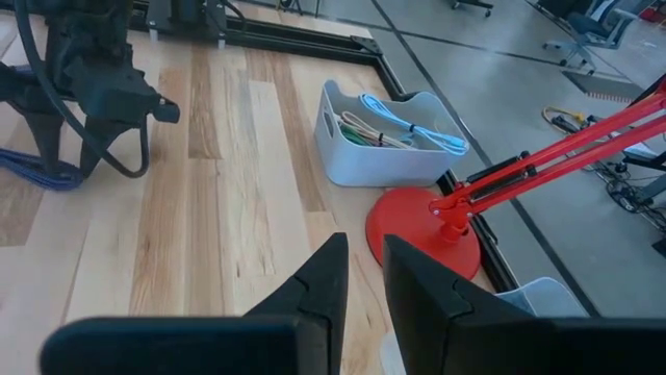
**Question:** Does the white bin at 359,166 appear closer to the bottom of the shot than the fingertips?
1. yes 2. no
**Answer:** 2

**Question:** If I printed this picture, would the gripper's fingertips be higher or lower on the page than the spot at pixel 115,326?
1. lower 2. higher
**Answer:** 2

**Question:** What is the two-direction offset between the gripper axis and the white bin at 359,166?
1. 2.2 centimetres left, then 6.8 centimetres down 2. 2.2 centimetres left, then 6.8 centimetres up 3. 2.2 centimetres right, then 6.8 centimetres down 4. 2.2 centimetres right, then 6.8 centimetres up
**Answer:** 3

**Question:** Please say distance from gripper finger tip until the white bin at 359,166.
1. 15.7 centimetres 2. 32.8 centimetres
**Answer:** 2

